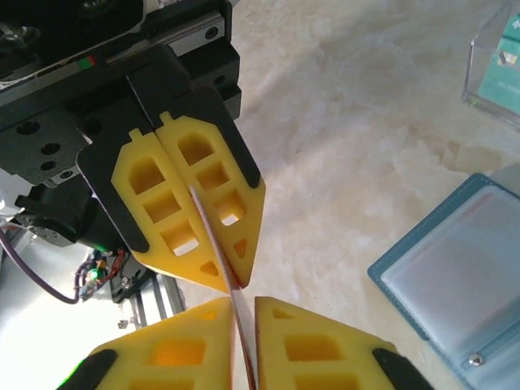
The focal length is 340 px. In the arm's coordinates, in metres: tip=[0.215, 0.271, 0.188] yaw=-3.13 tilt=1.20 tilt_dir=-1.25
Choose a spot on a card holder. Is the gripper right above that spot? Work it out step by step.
Card holder: at (451, 277)
Where the gripper would land: (424, 380)
Error right in the picture ≈ 0.035 m
Error up in the picture ≈ 0.053 m
Picture right, in the arm's axes = (cos(yaw), sin(yaw)) = (cos(-3.13), sin(-3.13)) = (-1.000, -0.012)
Picture up, in the arm's axes = (-sin(yaw), cos(yaw)) = (0.012, -1.000)
Move = error right × picture right + error up × picture up = 0.035 × (-1.000, -0.012) + 0.053 × (0.012, -1.000) = (-0.034, -0.053) m
Target = tip + move = (0.215, 0.271) + (-0.034, -0.053) = (0.181, 0.218) m
Length of the move = √((-0.034)² + (-0.053)²) = 0.063 m
Lined up (within 0.02 m)? 0.063 ≥ 0.02, so no
